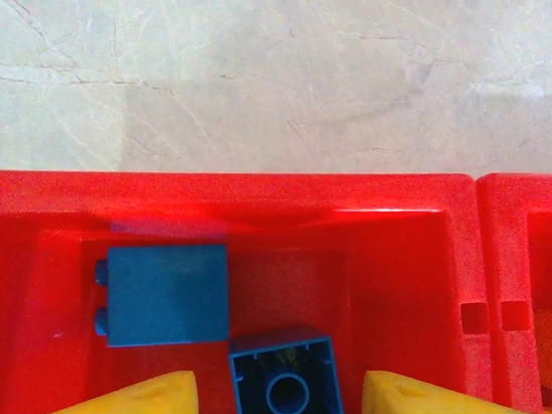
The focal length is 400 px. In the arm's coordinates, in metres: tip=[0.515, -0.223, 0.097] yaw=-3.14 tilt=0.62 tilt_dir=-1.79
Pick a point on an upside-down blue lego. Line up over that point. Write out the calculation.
Upside-down blue lego: at (286, 393)
Where the gripper would land: (262, 370)
Gap right in the picture ≈ 0.009 m
Gap up in the picture ≈ -0.008 m
Picture right, in the arm's axes = (cos(yaw), sin(yaw)) = (cos(-3.14), sin(-3.14)) = (-1.000, -0.002)
Picture up, in the arm's axes = (-sin(yaw), cos(yaw)) = (0.002, -1.000)
Move = gap right × picture right + gap up × picture up = 0.009 × (-1.000, -0.002) + (-0.008) × (0.002, -1.000) = (-0.009, 0.008) m
Goal = tip + move = (0.515, -0.223) + (-0.009, 0.008) = (0.506, -0.215) m
Distance to move = √((-0.009)² + 0.008²) = 0.012 m
Lined up already (within 0.02 m)? 0.012 < 0.02, so yes
